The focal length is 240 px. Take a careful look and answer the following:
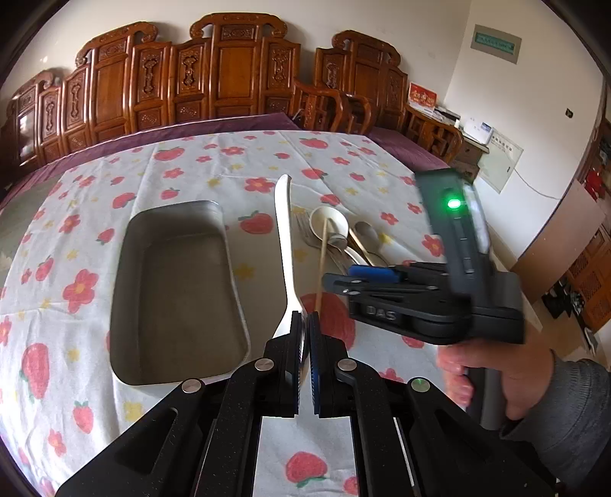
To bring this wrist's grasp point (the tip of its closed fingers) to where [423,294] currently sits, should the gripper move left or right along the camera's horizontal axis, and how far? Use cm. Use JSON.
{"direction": "right", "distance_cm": 8.0}

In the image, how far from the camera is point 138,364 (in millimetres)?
169

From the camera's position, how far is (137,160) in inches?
16.62

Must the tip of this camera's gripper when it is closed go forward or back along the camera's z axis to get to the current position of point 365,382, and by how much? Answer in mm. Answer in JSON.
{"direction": "back", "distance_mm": 61}

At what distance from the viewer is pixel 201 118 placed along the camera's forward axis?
978mm

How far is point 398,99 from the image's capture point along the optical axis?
1.259m

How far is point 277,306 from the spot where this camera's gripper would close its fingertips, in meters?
0.122

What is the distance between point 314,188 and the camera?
16.50 inches

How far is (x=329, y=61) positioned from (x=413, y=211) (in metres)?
1.207

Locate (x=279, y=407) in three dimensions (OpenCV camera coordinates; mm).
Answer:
(-8, 49, 67)

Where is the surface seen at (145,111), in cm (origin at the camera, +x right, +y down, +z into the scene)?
(-81.9, -76.0, 81.4)

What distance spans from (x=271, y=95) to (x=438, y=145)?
1.026 meters

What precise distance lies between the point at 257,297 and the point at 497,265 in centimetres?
48.1

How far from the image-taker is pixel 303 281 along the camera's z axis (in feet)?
0.906

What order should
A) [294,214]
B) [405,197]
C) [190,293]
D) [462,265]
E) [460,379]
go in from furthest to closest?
[405,197], [294,214], [190,293], [460,379], [462,265]

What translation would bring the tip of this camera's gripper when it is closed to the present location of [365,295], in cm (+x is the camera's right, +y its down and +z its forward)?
(4.4, -1.0, 3.3)

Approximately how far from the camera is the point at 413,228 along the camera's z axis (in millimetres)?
394

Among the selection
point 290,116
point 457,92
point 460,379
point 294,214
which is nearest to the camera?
point 460,379

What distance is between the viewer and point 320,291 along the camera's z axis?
0.269 m

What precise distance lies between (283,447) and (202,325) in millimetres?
141

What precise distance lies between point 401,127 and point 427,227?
4.467ft

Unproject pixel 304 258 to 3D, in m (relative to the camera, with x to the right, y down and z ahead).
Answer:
(-0.001, -0.002, 0.301)

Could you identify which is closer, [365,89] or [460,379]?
[460,379]

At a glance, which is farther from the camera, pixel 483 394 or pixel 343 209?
pixel 343 209

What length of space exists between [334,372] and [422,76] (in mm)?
2043

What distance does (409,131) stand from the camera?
131.8cm

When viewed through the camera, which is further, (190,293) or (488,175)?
(488,175)
